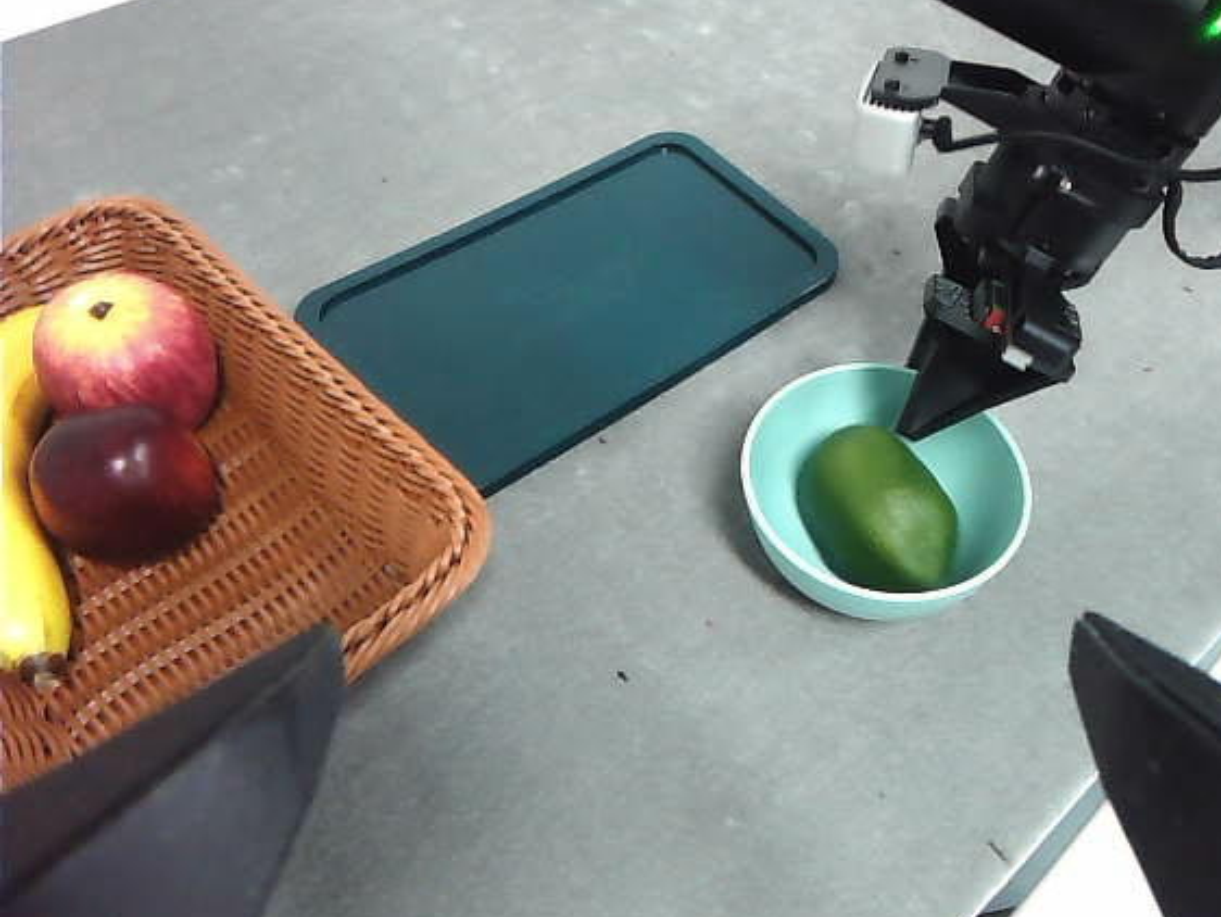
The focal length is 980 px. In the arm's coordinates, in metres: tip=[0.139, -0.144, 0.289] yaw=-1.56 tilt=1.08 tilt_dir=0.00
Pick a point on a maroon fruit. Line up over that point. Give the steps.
Maroon fruit: at (122, 485)
Where the gripper would land: below the picture
Gap right in the picture ≈ -0.224 m
Gap up in the picture ≈ 0.171 m
Picture right, in the arm's axes = (cos(yaw), sin(yaw)) = (cos(-1.56), sin(-1.56)) = (0.011, -1.000)
Picture up, in the arm's axes = (-sin(yaw), cos(yaw)) = (1.000, 0.011)
Move = gap right × picture right + gap up × picture up = -0.224 × (0.011, -1.000) + 0.171 × (1.000, 0.011) = (0.169, 0.226) m
Target = tip + move = (0.139, -0.144) + (0.169, 0.226) = (0.308, 0.082) m
Length of the move = √(0.169² + 0.226²) = 0.282 m
Lined up to begin with (within 0.02 m)? 0.282 ≥ 0.02, so no
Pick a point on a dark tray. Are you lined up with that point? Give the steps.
Dark tray: at (563, 298)
Where the gripper would land: below the picture
Gap right in the picture ≈ -0.076 m
Gap up in the picture ≈ 0.337 m
Picture right, in the arm's axes = (cos(yaw), sin(yaw)) = (cos(-1.56), sin(-1.56)) = (0.011, -1.000)
Picture up, in the arm's axes = (-sin(yaw), cos(yaw)) = (1.000, 0.011)
Move = gap right × picture right + gap up × picture up = -0.076 × (0.011, -1.000) + 0.337 × (1.000, 0.011) = (0.336, 0.080) m
Target = tip + move = (0.139, -0.144) + (0.336, 0.080) = (0.475, -0.064) m
Length of the move = √(0.336² + 0.080²) = 0.345 m
Lined up (within 0.02 m)? 0.345 ≥ 0.02, so no
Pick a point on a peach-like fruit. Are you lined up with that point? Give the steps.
Peach-like fruit: at (127, 348)
Where the gripper would land: below the picture
Gap right in the picture ≈ -0.240 m
Gap up in the picture ≈ 0.232 m
Picture right, in the arm's axes = (cos(yaw), sin(yaw)) = (cos(-1.56), sin(-1.56)) = (0.011, -1.000)
Picture up, in the arm's axes = (-sin(yaw), cos(yaw)) = (1.000, 0.011)
Move = gap right × picture right + gap up × picture up = -0.240 × (0.011, -1.000) + 0.232 × (1.000, 0.011) = (0.229, 0.243) m
Target = tip + move = (0.139, -0.144) + (0.229, 0.243) = (0.368, 0.099) m
Length of the move = √(0.229² + 0.243²) = 0.334 m
Lined up (within 0.02 m)? 0.334 ≥ 0.02, so no
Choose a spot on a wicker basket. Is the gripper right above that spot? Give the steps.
Wicker basket: at (261, 539)
Where the gripper would land: below the picture
Gap right in the picture ≈ -0.191 m
Gap up in the picture ≈ 0.181 m
Picture right, in the arm's axes = (cos(yaw), sin(yaw)) = (cos(-1.56), sin(-1.56)) = (0.011, -1.000)
Picture up, in the arm's axes = (-sin(yaw), cos(yaw)) = (1.000, 0.011)
Move = gap right × picture right + gap up × picture up = -0.191 × (0.011, -1.000) + 0.181 × (1.000, 0.011) = (0.179, 0.193) m
Target = tip + move = (0.139, -0.144) + (0.179, 0.193) = (0.318, 0.049) m
Length of the move = √(0.179² + 0.193²) = 0.263 m
Lined up (within 0.02 m)? 0.263 ≥ 0.02, so no
